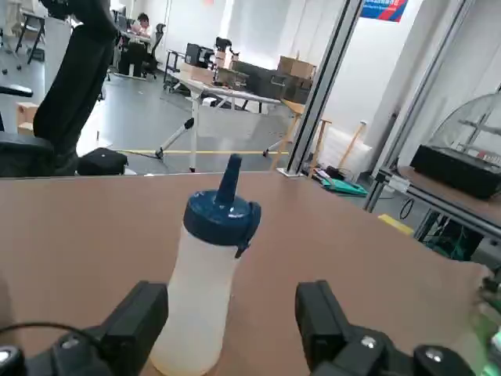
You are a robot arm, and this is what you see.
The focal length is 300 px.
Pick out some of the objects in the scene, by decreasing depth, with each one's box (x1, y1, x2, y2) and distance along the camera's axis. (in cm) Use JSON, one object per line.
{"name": "black office chair", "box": [142, 24, 166, 79], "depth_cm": 571.5}
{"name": "cardboard box", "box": [277, 56, 316, 79], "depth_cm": 294.9}
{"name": "wooden stool", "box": [270, 99, 332, 171], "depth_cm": 266.3}
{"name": "black box", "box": [232, 61, 287, 99], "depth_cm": 257.6}
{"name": "cardboard box", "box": [216, 67, 249, 90], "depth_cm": 250.3}
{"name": "white folding table", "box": [155, 74, 281, 172], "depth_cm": 244.2}
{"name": "cardboard box", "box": [180, 63, 214, 85], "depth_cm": 236.3}
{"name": "black box", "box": [185, 43, 214, 69], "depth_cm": 232.5}
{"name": "cardboard box", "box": [16, 103, 38, 127], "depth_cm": 187.9}
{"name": "black box", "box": [77, 148, 128, 175], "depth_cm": 173.8}
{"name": "cardboard box", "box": [17, 122, 34, 136], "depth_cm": 156.3}
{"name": "black box", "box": [411, 145, 501, 199], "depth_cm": 129.0}
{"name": "black office chair", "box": [0, 0, 117, 177], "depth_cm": 94.3}

